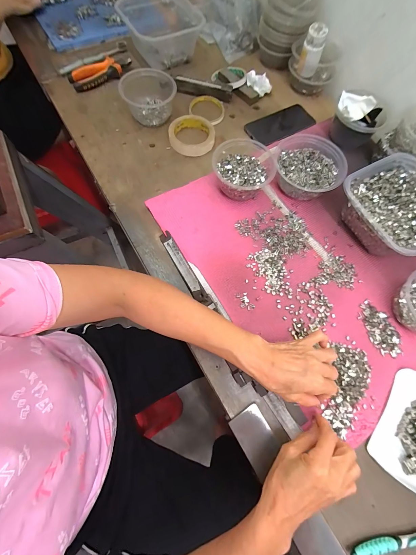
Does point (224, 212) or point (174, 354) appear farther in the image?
point (174, 354)

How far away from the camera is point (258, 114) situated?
58.1 centimetres

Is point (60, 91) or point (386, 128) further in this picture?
point (60, 91)

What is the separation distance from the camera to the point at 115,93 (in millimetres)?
557

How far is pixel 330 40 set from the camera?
0.56m

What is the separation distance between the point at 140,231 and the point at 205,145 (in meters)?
0.24

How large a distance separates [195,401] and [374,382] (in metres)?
0.76

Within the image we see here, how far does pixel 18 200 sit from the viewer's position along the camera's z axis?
53.6cm

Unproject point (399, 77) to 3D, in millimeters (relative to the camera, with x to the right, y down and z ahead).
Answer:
(404, -420, 501)

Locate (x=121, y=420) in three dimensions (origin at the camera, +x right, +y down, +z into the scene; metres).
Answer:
(-0.181, 0.301, 0.525)

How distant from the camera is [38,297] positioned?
250 mm

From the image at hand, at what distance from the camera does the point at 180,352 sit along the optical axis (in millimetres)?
590

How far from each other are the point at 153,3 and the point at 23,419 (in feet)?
2.90

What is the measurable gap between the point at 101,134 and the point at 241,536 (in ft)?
2.34

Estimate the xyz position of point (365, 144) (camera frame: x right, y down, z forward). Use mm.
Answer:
(350, -294, 529)

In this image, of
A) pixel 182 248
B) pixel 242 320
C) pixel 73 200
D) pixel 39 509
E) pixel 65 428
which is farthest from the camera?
pixel 73 200

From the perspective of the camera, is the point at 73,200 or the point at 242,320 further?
the point at 73,200

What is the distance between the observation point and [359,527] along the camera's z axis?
32.3cm

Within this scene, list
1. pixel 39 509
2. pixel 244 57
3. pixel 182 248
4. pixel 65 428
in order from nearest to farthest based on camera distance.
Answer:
pixel 39 509
pixel 65 428
pixel 182 248
pixel 244 57

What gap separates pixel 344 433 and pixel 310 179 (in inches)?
17.03

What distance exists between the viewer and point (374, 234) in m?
0.41

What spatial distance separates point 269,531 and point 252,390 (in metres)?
0.15

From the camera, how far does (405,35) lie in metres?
0.46
